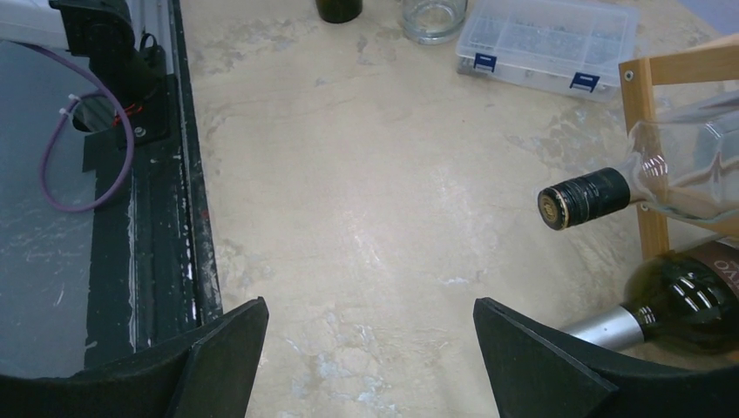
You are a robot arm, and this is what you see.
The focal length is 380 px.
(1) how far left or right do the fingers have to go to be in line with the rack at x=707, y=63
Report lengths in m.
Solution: Right by 0.21 metres.
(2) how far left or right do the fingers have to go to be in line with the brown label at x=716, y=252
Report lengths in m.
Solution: Right by 0.24 metres.
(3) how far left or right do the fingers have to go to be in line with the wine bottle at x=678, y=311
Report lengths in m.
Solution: Right by 0.20 metres.
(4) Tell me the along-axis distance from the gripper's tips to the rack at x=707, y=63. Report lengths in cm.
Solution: 14 centimetres.
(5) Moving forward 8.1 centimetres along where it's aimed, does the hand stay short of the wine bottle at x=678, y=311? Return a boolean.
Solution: False
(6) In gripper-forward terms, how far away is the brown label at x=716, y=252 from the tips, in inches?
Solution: 3 inches.
